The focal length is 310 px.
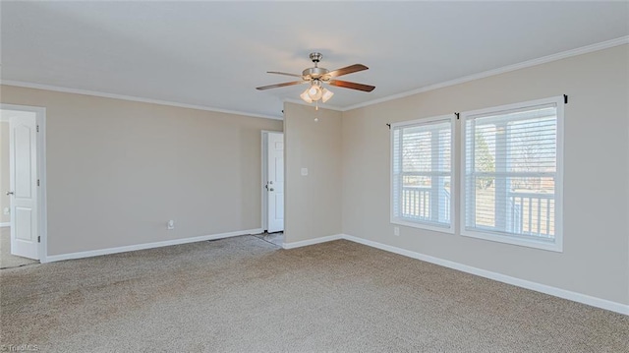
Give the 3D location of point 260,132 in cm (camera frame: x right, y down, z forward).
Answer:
(-109, -90, 638)

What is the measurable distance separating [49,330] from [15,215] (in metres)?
3.29

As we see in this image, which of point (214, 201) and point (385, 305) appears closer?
point (385, 305)

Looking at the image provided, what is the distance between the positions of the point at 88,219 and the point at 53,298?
5.70ft

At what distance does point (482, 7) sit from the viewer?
7.36 ft

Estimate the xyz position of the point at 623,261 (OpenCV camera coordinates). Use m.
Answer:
(2.75, 0.75, 2.80)

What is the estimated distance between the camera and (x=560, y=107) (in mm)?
3145

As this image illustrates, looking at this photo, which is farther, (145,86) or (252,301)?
(145,86)

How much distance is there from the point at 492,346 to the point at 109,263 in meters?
4.56

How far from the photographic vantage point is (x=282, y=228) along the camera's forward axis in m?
6.50

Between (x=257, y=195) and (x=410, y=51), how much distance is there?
4205 mm

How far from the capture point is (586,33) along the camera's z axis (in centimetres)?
266

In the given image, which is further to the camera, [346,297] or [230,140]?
[230,140]

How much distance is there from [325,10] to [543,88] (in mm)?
2520

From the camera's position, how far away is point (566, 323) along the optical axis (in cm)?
263

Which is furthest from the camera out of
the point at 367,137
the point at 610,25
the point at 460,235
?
the point at 367,137

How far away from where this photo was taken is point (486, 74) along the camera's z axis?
3.68 metres

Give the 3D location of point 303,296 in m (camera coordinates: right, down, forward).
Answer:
(-0.11, 1.21, 3.19)

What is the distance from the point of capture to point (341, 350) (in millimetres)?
2242

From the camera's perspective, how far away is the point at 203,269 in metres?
4.02

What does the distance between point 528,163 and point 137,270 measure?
15.7 ft

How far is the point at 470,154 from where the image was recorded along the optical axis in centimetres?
390

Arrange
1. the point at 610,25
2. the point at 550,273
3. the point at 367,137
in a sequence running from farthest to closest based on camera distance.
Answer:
the point at 367,137
the point at 550,273
the point at 610,25
